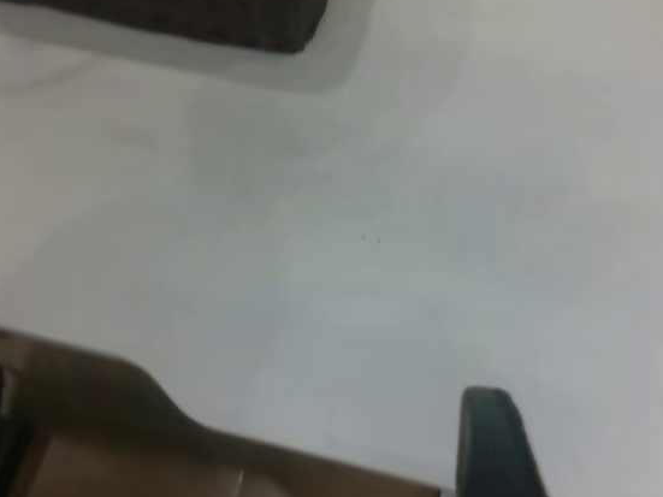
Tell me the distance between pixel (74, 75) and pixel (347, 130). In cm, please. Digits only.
17.8
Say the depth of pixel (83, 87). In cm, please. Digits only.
47.2
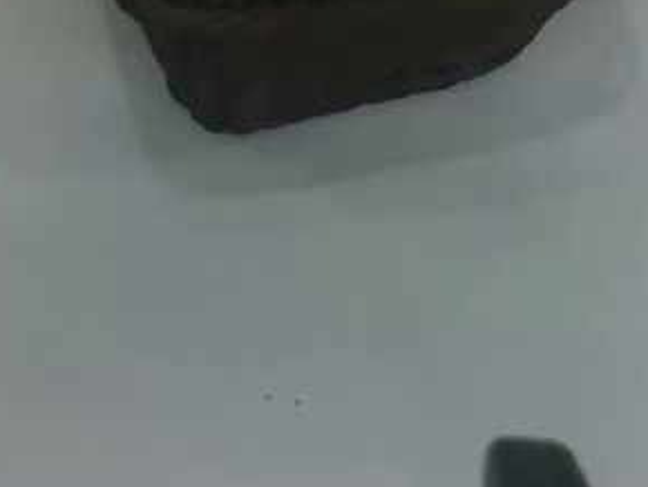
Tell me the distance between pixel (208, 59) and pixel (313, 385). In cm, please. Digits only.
11.8
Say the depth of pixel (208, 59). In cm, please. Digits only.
43.9
